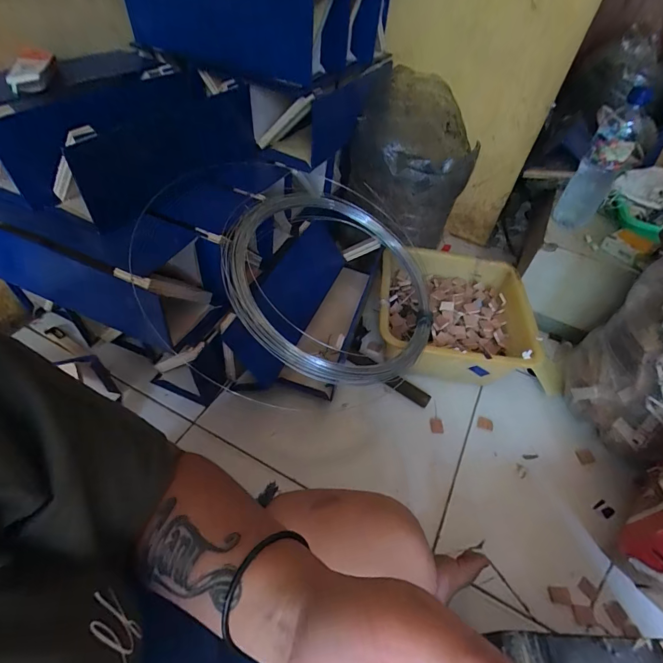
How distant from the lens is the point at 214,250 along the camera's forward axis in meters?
0.554

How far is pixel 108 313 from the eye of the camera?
529 millimetres

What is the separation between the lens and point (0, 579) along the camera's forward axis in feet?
0.499

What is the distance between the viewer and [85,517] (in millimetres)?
199

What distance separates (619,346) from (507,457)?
254 millimetres

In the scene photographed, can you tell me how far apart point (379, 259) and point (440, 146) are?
310mm

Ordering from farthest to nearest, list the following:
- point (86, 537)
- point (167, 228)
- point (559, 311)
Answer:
1. point (559, 311)
2. point (167, 228)
3. point (86, 537)

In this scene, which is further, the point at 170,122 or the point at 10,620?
the point at 170,122

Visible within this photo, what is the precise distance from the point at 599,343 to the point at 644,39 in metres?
0.934

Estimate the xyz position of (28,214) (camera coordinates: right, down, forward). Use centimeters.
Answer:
(-42.3, -16.4, 52.3)

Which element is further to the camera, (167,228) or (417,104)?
(417,104)

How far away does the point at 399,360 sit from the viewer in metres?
0.552

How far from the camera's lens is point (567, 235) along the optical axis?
0.749 meters

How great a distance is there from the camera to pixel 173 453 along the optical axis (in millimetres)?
308

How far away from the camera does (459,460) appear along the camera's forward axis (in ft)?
1.993

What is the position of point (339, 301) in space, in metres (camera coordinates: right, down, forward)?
(0.017, -0.061, 0.773)

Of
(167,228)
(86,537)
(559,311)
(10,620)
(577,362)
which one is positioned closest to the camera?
(10,620)

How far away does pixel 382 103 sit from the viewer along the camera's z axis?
83.6cm

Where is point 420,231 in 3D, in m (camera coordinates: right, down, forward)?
(0.183, -0.206, 0.768)

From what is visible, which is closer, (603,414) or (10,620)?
(10,620)

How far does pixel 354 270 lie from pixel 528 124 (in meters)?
0.513

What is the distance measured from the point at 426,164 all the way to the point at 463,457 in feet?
1.668

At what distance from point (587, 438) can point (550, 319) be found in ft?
0.834
